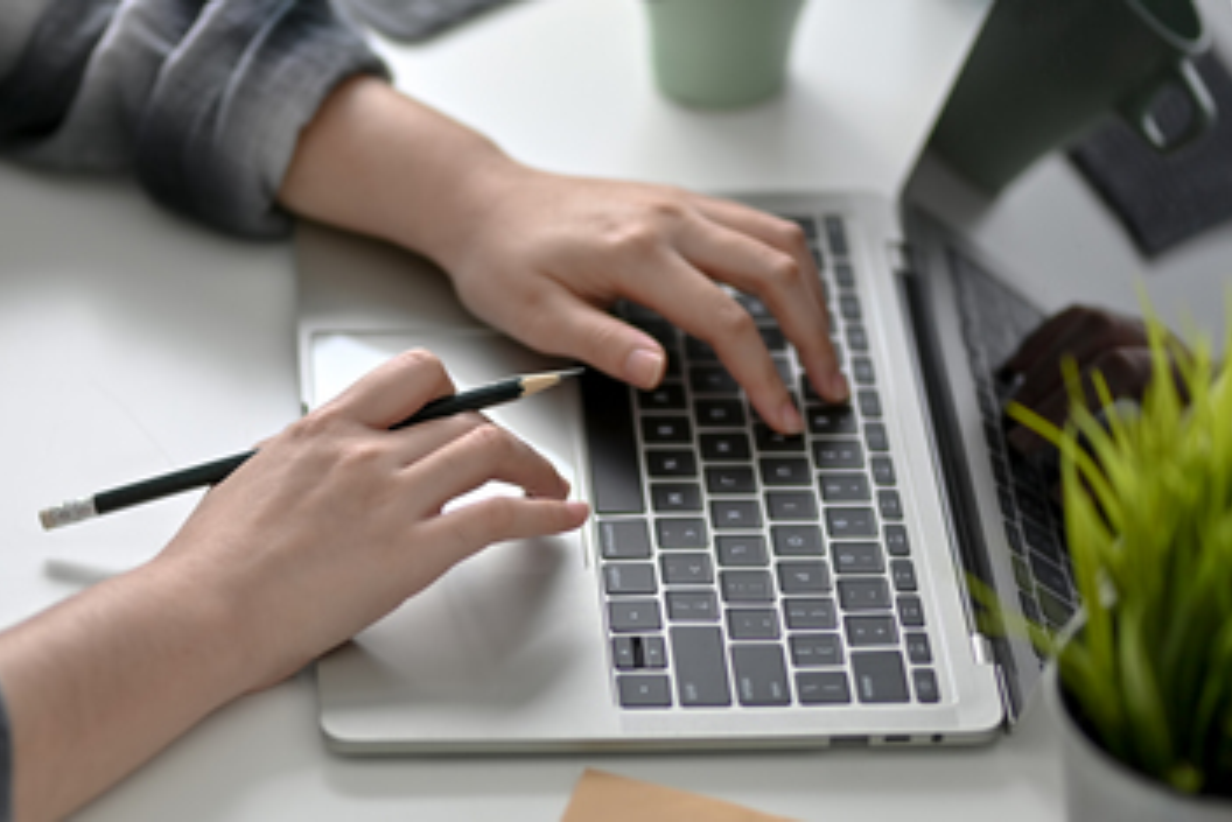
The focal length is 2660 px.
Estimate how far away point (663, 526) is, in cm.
92.1
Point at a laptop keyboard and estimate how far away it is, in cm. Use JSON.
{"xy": [754, 529], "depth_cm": 91.9}
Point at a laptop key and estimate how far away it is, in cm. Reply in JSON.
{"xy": [610, 445], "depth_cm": 95.6}
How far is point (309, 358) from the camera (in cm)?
98.7
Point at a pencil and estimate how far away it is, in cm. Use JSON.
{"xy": [236, 459], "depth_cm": 91.7}
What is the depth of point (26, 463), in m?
0.940
